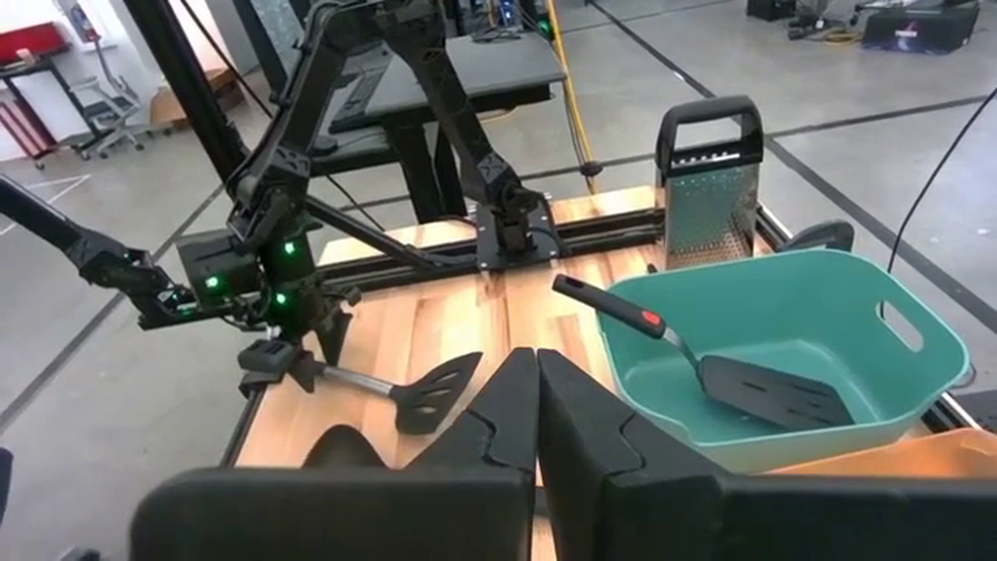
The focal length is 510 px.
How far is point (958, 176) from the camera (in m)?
2.25
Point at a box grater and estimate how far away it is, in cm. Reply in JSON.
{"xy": [708, 172], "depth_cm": 58.4}
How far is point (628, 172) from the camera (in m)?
2.87
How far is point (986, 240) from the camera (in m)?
1.90
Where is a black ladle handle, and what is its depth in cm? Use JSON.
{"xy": [580, 290], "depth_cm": 50.5}
